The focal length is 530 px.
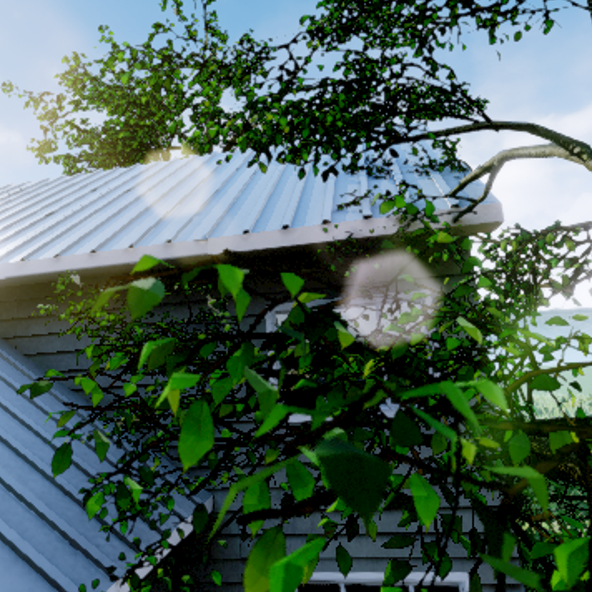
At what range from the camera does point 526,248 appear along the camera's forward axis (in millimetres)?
4121

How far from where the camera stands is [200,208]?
7.49 metres

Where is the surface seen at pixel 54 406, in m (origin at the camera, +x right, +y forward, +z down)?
(-2.86, 6.30, 1.25)

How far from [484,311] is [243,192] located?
192 inches

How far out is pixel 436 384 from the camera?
405 mm

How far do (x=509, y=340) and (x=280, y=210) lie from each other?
5.02 m

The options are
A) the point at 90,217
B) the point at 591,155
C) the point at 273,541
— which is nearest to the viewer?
the point at 273,541

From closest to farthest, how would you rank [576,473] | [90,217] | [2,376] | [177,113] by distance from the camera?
[576,473]
[2,376]
[90,217]
[177,113]

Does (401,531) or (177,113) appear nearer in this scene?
(401,531)

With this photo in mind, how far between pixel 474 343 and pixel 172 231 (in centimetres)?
392

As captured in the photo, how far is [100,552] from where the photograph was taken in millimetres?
4406

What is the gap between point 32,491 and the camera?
4657 millimetres

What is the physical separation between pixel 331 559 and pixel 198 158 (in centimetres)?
874

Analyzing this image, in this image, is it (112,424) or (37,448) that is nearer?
(37,448)

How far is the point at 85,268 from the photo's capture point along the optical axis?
6.47 metres

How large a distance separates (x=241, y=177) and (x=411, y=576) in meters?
6.33

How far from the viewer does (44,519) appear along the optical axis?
4409mm

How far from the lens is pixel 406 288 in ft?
21.1

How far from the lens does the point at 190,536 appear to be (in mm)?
6644

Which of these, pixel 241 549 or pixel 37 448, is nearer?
pixel 37 448

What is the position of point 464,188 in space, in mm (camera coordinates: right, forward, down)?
(2018, 6419, -1336)

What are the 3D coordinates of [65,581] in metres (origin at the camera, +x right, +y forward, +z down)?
(-1.63, 3.92, 1.96)

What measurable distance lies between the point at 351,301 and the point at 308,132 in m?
3.53
